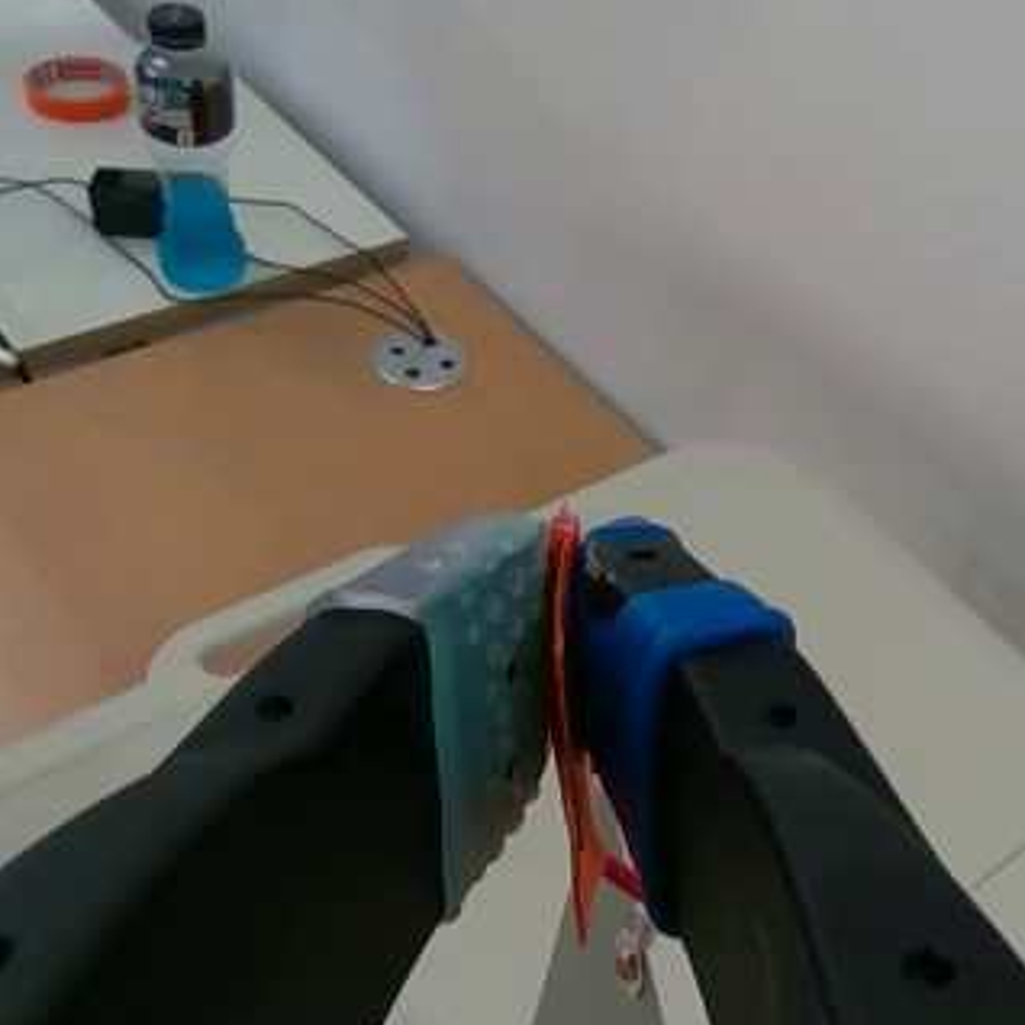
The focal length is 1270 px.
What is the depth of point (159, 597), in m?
0.821
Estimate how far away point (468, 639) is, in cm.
10.9
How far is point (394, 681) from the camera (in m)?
0.096
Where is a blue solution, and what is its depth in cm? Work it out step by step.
Pixel: (198, 233)
Endpoints: (201, 175), (201, 294)
Size in pixels = 294 - 175 = 119 px
Actual size ≈ 9.4 cm
Distance from the camera = focal length * actual size / size in pixels = 1270 * 9.4 / 119 = 100.3 cm
